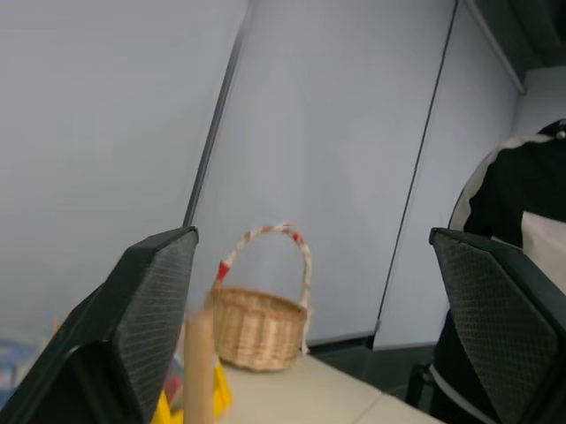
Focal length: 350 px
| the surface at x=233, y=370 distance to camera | 22.6 inches |
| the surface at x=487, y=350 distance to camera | 3.0 inches |
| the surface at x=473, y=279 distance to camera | 3.2 inches |
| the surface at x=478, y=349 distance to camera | 3.1 inches |
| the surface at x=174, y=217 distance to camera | 35.4 inches |
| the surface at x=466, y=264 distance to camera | 3.3 inches |
